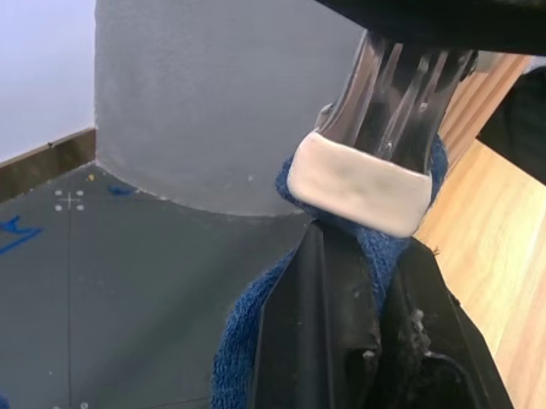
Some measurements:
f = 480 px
camera range to the spot at pixel (426,392) (cm) = 5.9
closer: the spot at pixel (487,176) or the spot at pixel (430,299) = spot at pixel (430,299)
the spot at pixel (373,72) depth value (cm) = 6.9
the spot at pixel (373,72) → the spot at pixel (426,392) length (cm) = 4.4
the spot at pixel (473,206) distance from viewpoint (cm) = 42.7
depth at the spot at pixel (470,222) (cm) = 40.9
lens-to-spot at pixel (373,274) distance (cm) = 6.9
